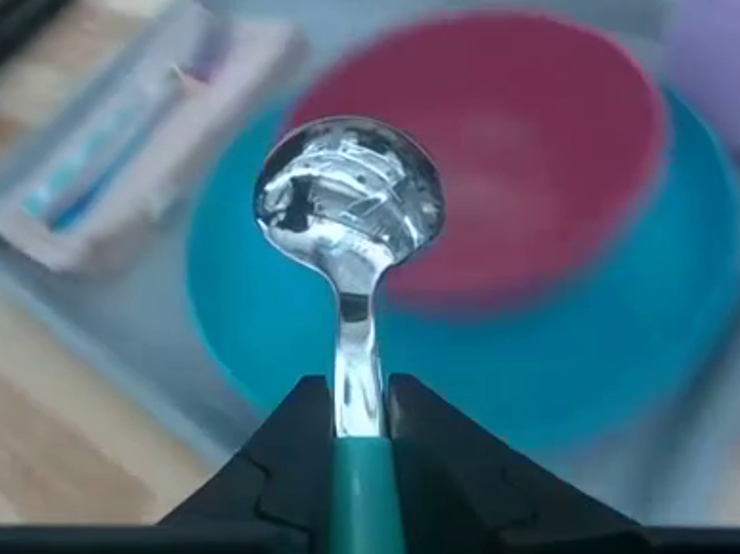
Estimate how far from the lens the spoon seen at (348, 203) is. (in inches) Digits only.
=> 4.7
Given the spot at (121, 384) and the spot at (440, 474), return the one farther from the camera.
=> spot at (121, 384)
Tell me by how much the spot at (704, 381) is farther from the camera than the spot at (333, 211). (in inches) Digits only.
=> 5.4
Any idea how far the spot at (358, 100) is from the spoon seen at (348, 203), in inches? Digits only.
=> 7.5
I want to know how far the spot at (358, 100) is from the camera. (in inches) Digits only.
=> 11.7
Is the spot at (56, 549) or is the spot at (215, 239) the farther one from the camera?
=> spot at (215, 239)
